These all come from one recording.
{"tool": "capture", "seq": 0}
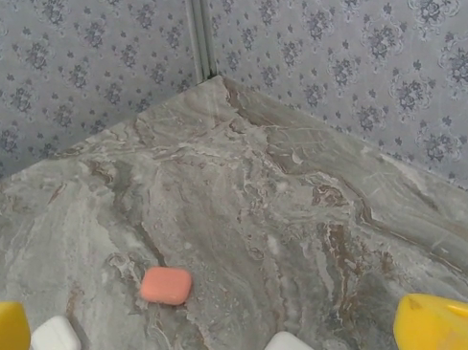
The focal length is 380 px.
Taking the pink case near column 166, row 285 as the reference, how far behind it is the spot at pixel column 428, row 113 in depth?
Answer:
about 11.0 cm
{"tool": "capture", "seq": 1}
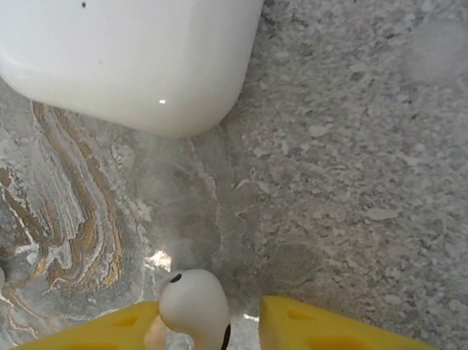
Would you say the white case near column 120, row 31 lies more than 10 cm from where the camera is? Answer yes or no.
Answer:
no
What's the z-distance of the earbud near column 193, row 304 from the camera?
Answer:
about 8.1 cm
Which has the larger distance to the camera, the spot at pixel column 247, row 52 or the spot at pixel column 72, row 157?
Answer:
the spot at pixel column 72, row 157
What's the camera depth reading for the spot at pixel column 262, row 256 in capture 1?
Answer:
about 9.3 cm
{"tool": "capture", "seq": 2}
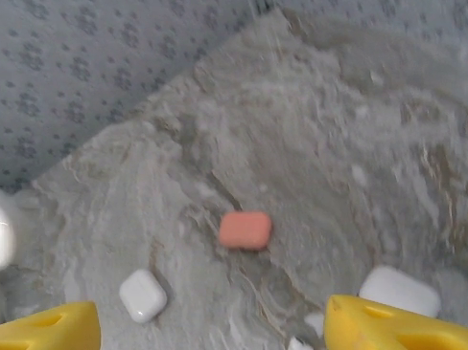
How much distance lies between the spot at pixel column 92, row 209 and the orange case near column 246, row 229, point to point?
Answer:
about 26.7 cm
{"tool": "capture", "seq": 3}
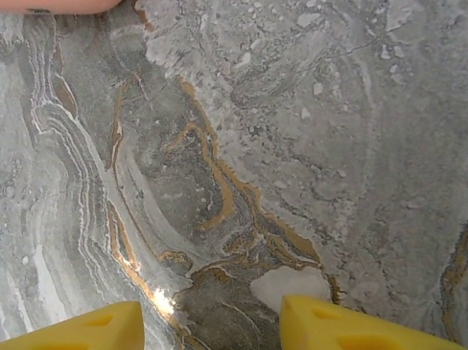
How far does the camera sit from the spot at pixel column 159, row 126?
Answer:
about 10.8 cm
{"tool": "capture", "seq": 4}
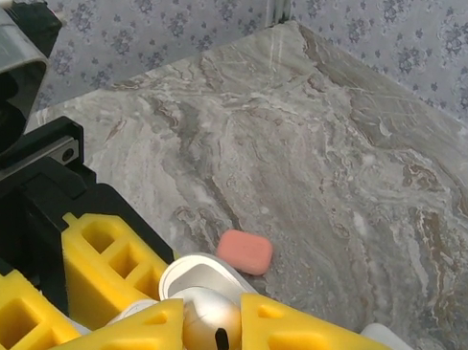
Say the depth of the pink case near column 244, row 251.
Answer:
about 41.0 cm
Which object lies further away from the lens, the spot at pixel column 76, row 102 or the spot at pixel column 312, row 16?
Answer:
the spot at pixel column 312, row 16
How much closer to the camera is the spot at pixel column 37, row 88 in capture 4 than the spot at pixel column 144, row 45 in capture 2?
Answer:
65.7 cm
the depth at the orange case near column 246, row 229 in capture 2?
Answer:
about 41.8 cm
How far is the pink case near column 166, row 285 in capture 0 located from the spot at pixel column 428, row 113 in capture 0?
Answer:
about 43.2 cm
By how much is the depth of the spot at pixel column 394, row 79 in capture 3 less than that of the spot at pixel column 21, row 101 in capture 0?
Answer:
58.2 cm
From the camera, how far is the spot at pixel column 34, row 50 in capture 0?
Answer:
about 64.9 cm
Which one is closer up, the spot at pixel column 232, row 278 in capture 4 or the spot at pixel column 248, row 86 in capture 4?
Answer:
the spot at pixel column 232, row 278 in capture 4
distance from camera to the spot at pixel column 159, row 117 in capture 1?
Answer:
about 7.3 cm
